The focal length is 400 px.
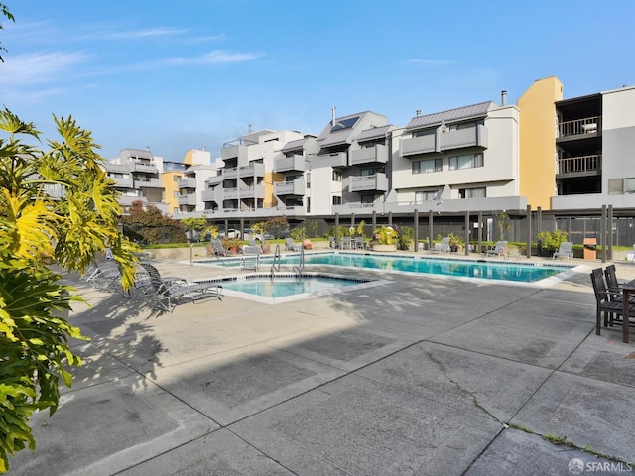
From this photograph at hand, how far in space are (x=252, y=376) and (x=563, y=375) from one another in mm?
3717

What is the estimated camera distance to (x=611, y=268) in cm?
779

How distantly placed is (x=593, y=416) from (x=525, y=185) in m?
31.8

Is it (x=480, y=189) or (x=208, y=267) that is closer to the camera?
(x=208, y=267)

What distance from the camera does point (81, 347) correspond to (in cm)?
593

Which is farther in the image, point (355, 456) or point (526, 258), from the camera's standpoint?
point (526, 258)

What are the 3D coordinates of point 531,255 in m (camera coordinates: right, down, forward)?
(12.56, 1.02, 23.28)

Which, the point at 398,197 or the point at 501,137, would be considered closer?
the point at 501,137

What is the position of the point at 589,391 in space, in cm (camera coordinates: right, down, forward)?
(294, 165, 428)

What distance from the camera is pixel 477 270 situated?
58.2 ft

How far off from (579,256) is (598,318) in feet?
60.1

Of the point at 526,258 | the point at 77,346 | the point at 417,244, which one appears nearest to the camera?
the point at 77,346

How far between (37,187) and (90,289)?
9453 millimetres

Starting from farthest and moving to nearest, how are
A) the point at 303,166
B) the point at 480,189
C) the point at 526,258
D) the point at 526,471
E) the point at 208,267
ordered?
the point at 303,166
the point at 480,189
the point at 526,258
the point at 208,267
the point at 526,471

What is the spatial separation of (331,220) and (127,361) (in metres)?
35.2

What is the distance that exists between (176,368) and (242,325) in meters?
2.16

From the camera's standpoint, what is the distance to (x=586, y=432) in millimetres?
3416

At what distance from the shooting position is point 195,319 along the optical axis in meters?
7.66

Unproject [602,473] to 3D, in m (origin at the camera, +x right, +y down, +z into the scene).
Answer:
(2.07, 1.71, 2.88)

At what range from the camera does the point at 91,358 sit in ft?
17.9

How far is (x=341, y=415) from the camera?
12.4ft

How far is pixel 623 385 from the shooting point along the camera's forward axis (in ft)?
14.5

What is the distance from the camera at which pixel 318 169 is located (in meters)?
44.1
